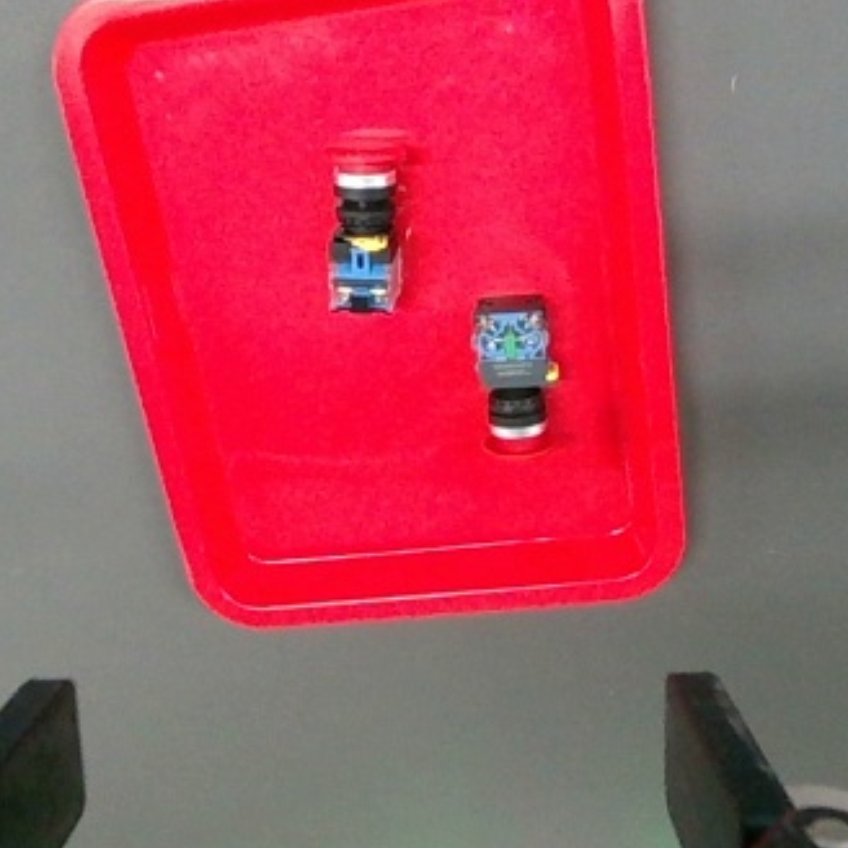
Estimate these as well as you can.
To line up with the red tray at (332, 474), the gripper must shift left.
The fingertips would come level with the red tray after a forward move of 0.379 metres.
